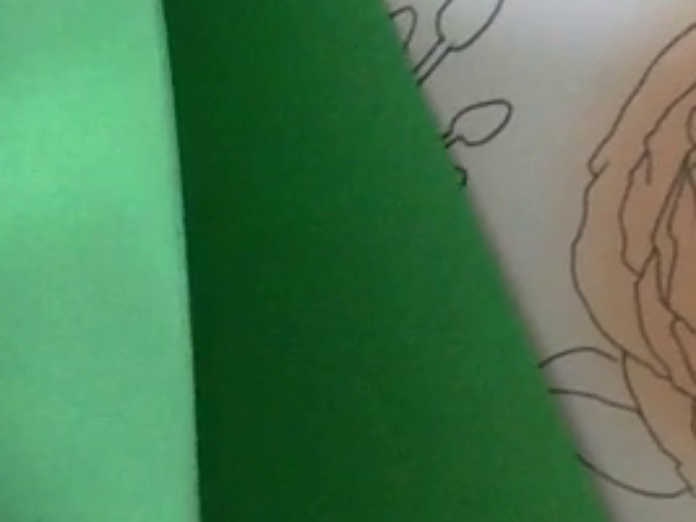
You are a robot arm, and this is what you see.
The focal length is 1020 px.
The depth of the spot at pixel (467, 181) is 8.9 cm.
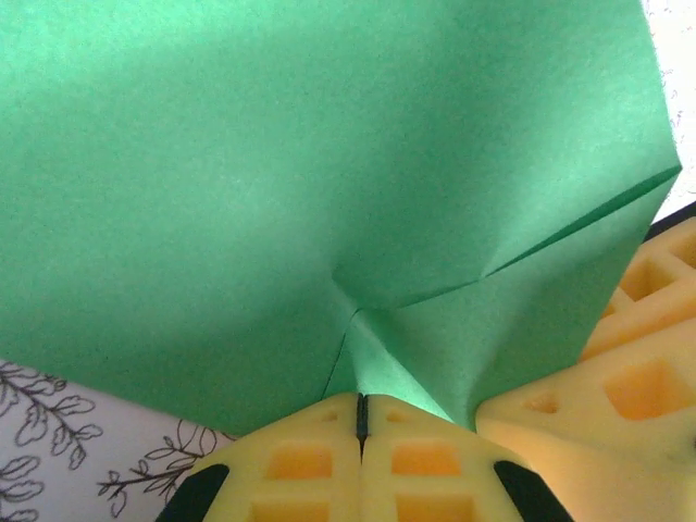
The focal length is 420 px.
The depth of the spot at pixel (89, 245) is 6.1 cm.
